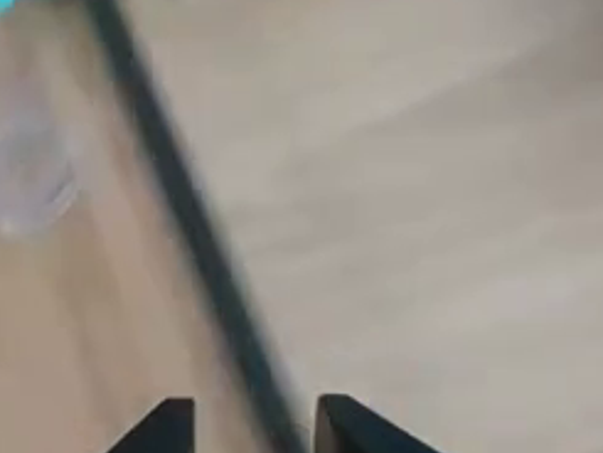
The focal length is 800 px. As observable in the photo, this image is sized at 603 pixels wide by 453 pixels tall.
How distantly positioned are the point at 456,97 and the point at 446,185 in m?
0.031

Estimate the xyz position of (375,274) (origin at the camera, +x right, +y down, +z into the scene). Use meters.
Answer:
(0.021, 0.015, 0.248)

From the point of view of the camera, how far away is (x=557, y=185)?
254mm

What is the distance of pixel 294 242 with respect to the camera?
254mm

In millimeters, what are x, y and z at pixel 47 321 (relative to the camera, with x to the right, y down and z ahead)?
(-135, 50, 407)

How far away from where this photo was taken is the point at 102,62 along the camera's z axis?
465 mm

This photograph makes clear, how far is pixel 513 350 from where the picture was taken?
0.236 m

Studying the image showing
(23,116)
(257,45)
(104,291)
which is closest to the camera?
(257,45)

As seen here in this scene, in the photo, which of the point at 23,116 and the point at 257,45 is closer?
the point at 257,45

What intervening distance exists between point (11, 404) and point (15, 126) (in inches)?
6.50

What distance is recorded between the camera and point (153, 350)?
1.301 feet

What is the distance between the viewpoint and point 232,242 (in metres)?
0.256

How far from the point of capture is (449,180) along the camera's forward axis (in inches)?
10.13

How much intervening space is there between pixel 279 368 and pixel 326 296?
0.086ft

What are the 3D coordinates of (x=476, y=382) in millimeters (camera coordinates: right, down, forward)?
(48, 45, 234)

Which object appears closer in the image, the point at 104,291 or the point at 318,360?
the point at 318,360

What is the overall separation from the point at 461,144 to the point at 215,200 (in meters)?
0.079

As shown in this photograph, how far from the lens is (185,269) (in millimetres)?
411

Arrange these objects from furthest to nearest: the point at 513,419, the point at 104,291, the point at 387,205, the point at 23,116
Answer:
the point at 23,116, the point at 104,291, the point at 387,205, the point at 513,419

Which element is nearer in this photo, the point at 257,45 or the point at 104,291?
the point at 257,45

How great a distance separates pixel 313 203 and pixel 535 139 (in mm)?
69

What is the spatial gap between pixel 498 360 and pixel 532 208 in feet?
0.157

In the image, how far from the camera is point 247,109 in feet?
0.899
